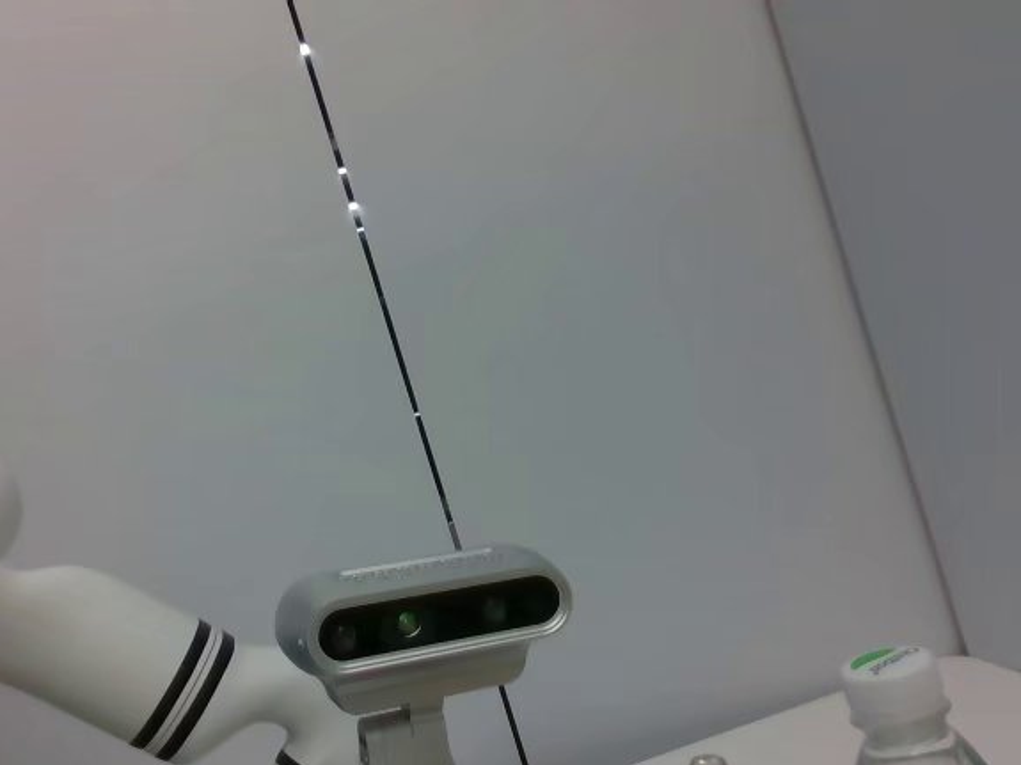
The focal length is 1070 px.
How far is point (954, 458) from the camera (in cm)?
77.8
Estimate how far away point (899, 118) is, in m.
0.717
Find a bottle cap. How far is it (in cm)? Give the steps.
Location: (892, 684)
Edge pixels: (848, 697), (939, 674)
Size in pixels = sqrt((939 - 848)^2 + (697 - 674)^2) = 94 px
Physical size: about 3.0 cm
Depth = focal length * physical size / size in pixels = 1070 * 3.0 / 94 = 34.1 cm
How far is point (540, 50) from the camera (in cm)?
82.0
